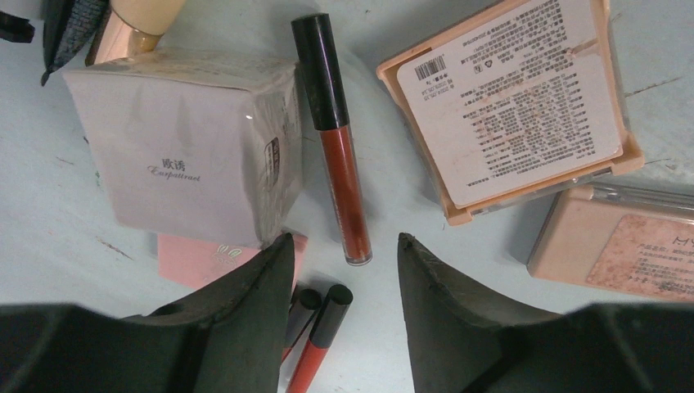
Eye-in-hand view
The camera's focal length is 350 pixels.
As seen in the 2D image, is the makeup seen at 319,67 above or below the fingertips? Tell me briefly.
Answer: In the 2D image, the makeup seen at 319,67 is above the fingertips.
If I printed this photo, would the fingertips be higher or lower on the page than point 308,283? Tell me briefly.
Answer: In the photo, the fingertips appear higher than point 308,283.
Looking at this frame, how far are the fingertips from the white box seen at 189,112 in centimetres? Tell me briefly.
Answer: Measured from the fingertips, the white box seen at 189,112 is 7.9 cm away.
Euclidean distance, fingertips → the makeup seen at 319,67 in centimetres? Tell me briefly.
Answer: Straight-line range from the fingertips to the makeup seen at 319,67: 6.9 cm.
